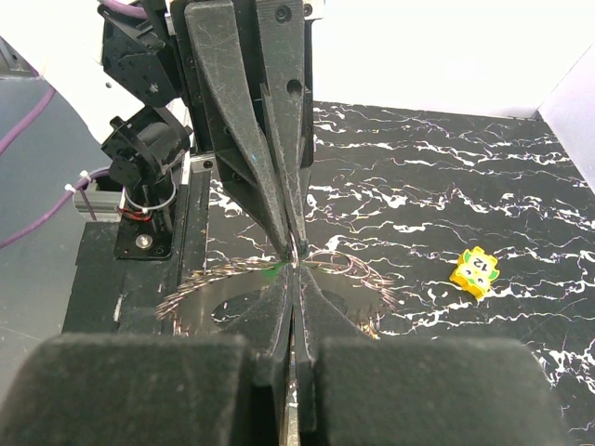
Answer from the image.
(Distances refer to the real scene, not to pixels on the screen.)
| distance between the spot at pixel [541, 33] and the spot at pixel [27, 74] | 92 centimetres |
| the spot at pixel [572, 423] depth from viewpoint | 43 centimetres |
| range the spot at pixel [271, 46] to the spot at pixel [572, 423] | 54 centimetres |
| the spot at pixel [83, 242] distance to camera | 46 centimetres |
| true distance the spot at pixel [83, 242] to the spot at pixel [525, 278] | 62 centimetres |
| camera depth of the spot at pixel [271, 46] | 17 centimetres |
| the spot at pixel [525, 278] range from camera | 54 centimetres |
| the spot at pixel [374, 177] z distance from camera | 61 centimetres |
